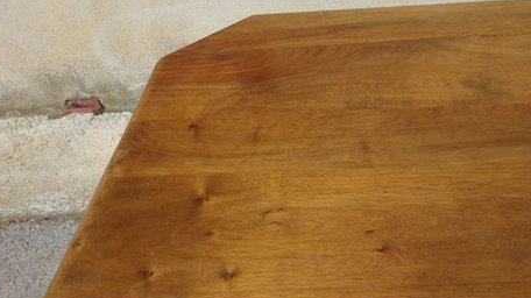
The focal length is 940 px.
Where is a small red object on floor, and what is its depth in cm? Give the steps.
Position in the image: (84, 106)
Opposite edges: (66, 106), (104, 106)
Span in pixels = 104 − 66 = 38 px
True span ≈ 8.5 cm
Depth = focal length × true span / span in pixels = 940 × 8.5 / 38 = 210.3 cm
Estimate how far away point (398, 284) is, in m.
1.198
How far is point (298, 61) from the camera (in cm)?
145.3
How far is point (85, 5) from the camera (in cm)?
197.5
